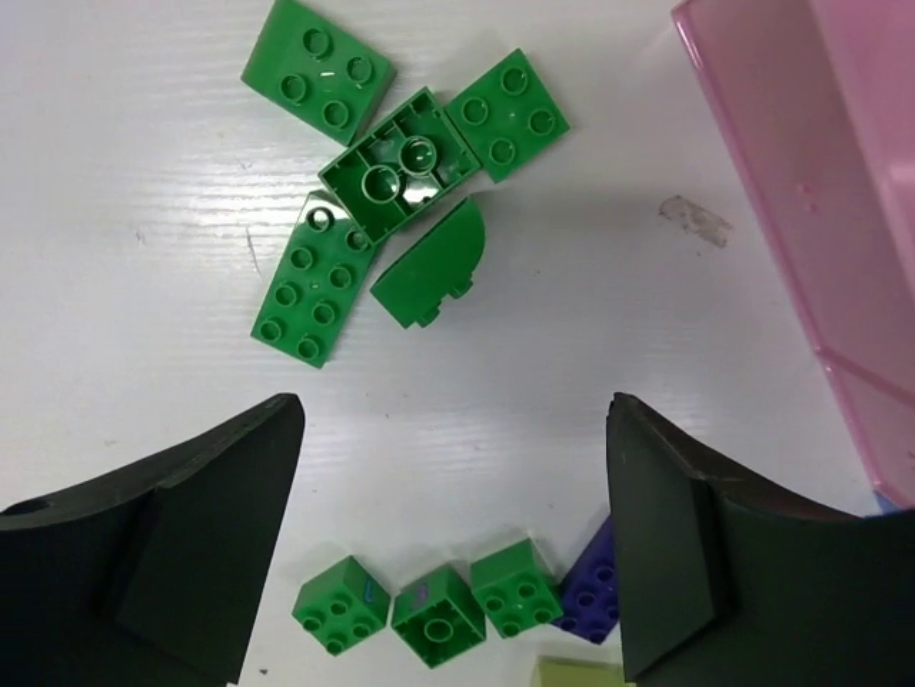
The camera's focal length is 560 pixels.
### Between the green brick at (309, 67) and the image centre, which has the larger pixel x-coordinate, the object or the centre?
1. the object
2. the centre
2

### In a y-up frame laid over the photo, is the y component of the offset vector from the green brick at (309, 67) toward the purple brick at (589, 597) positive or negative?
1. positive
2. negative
2

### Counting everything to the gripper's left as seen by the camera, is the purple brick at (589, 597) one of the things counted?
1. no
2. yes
1

